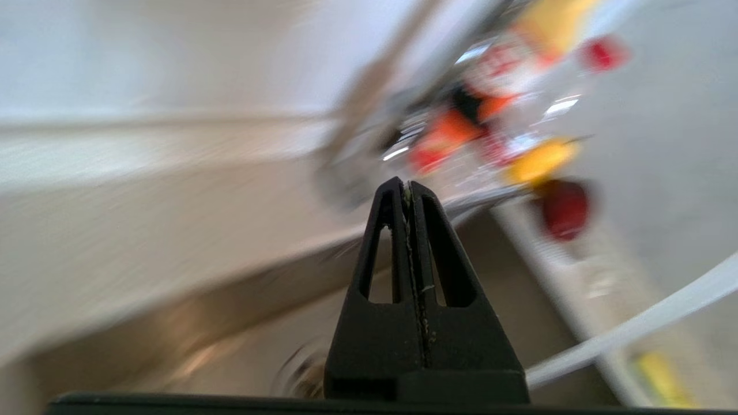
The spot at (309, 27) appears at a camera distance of 25.6cm.
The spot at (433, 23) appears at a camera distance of 30.9cm.
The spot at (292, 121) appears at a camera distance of 31.8cm.
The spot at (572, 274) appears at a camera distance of 51.2cm.
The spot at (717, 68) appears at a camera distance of 42.2cm.
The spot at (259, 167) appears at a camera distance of 32.8cm.
